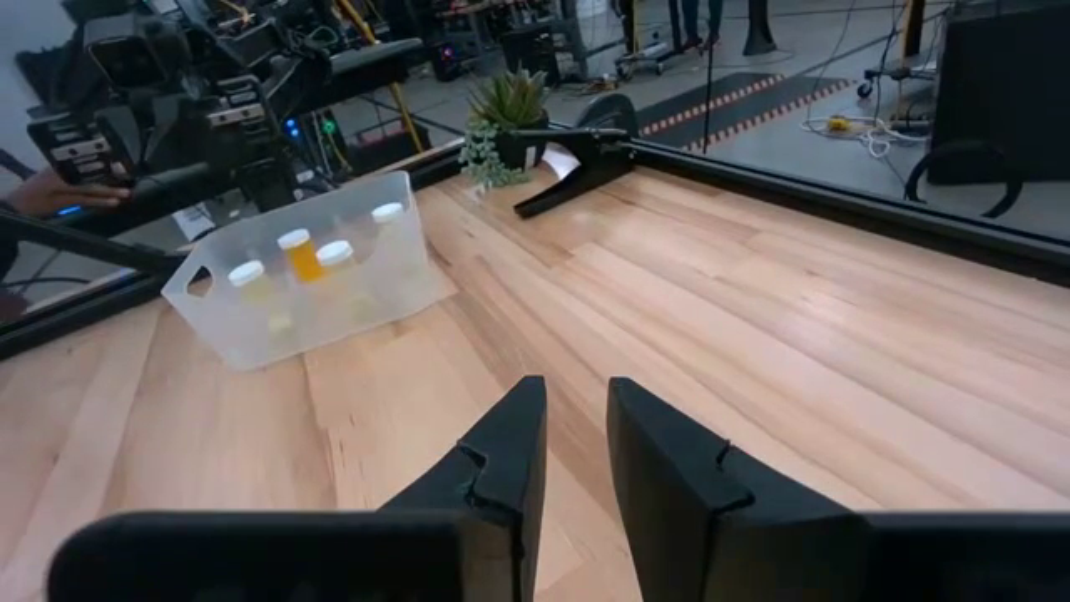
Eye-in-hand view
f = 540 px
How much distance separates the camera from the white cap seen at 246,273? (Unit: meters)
The white cap seen at 246,273 appears at a camera distance of 0.421 meters.
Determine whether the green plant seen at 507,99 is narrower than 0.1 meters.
Yes.
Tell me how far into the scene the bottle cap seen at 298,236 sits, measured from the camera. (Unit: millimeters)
In camera coordinates, the bottle cap seen at 298,236 has a depth of 478 millimeters.
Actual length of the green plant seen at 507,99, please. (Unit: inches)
Measured end to end, the green plant seen at 507,99 is approximately 3.8 inches.
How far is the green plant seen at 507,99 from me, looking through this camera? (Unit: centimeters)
The green plant seen at 507,99 is at a depth of 63.0 centimeters.
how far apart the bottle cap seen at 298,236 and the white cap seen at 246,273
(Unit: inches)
distance from the bottle cap seen at 298,236 to the white cap seen at 246,273 is roughly 2.7 inches
